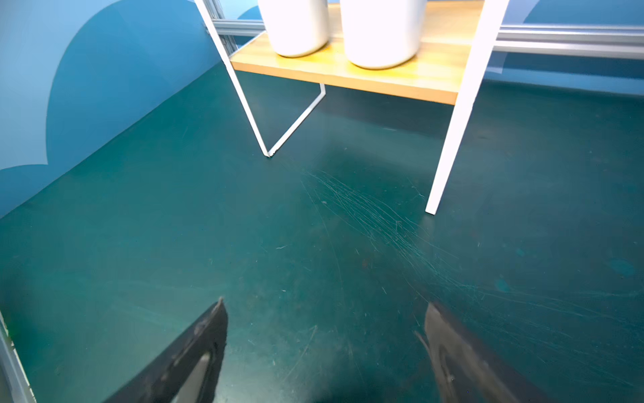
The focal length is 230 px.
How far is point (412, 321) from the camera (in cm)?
23.5
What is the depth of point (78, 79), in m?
0.504
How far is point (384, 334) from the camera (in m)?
0.232
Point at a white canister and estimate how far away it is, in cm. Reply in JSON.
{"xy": [296, 20], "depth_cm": 24.3}
